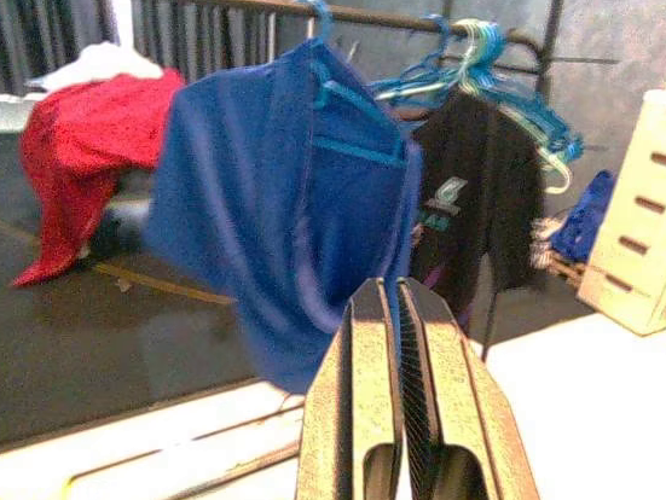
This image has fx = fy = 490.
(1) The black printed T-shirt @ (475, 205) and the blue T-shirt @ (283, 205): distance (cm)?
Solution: About 27.9 centimetres.
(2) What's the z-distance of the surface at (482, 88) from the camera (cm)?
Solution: About 64.9 centimetres.
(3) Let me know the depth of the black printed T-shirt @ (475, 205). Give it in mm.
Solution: About 699 millimetres.
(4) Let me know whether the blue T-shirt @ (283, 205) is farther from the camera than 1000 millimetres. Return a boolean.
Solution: False
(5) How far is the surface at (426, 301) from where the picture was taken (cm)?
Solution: About 9.3 centimetres.
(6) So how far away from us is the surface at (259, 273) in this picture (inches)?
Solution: About 26.8 inches.
